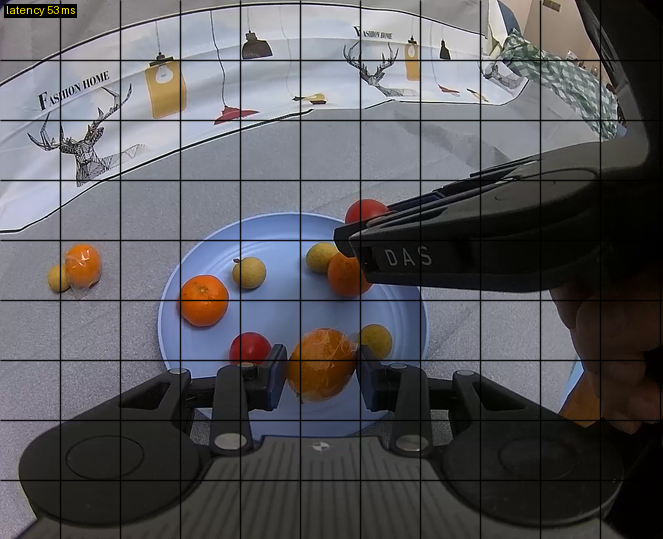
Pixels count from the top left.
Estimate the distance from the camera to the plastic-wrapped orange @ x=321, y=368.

13.3cm

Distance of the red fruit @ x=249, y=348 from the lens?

18.9cm

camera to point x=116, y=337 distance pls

20.6cm

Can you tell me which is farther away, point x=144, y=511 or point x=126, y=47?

Point x=126, y=47

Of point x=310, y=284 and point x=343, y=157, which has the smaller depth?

Point x=310, y=284

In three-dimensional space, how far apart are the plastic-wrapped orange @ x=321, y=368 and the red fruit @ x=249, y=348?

7.3cm

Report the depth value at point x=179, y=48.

36.2cm

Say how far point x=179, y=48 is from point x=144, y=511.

57.0cm

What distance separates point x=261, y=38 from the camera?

42.6cm

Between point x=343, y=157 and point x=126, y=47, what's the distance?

40.3cm

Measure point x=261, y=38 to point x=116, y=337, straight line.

53.1cm

